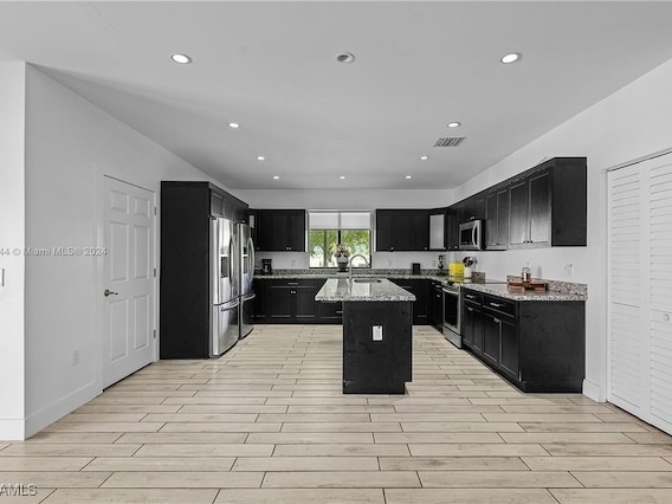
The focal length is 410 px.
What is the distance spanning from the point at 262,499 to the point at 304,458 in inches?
19.0

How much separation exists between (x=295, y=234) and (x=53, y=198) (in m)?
5.08

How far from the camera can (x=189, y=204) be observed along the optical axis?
16.8 feet

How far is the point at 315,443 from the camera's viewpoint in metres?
2.85

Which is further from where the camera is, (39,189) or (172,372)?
(172,372)

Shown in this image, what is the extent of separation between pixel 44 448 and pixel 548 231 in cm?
448

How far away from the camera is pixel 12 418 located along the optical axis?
2.91 metres

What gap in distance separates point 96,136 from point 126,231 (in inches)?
39.7

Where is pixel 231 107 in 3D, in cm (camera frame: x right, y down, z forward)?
(-96, -133, 377)

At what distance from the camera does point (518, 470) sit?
250 cm

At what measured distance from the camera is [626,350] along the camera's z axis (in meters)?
3.43

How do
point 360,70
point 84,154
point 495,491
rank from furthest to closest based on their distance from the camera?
point 84,154, point 360,70, point 495,491

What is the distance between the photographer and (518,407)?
139 inches

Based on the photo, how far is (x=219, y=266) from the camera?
532 centimetres

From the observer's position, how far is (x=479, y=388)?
4036 mm

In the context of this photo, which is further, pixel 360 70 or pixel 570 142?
pixel 570 142

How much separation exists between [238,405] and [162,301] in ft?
6.95

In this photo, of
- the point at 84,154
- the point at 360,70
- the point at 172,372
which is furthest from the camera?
the point at 172,372

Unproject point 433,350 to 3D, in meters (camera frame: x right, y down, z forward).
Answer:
(1.35, 1.36, 5.66)

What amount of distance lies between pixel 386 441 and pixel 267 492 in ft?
3.11

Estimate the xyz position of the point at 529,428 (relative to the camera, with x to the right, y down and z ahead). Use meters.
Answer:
(1.46, 1.33, 3.09)

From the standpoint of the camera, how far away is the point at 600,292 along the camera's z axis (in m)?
3.67

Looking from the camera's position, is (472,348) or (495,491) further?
(472,348)
